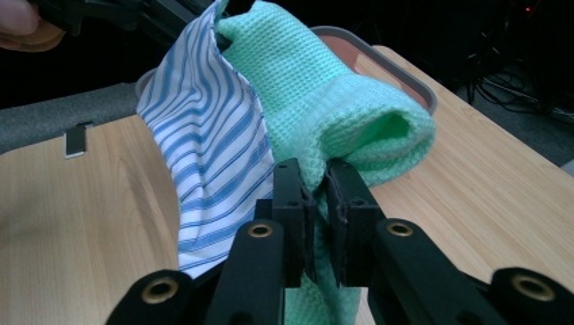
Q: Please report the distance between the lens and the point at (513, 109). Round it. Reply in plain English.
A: From where the picture was taken, the point at (513, 109) is about 150 cm away.
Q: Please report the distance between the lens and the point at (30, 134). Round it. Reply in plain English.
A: From where the picture was taken, the point at (30, 134) is about 115 cm away.
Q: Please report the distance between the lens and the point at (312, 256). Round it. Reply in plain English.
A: From where the picture was taken, the point at (312, 256) is about 9 cm away.
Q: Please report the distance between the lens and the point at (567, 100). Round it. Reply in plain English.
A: From where the picture was taken, the point at (567, 100) is about 137 cm away.
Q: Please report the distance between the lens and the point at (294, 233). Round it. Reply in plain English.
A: From where the picture was taken, the point at (294, 233) is about 7 cm away.
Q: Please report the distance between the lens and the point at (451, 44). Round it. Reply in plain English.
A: From where the picture was taken, the point at (451, 44) is about 131 cm away.
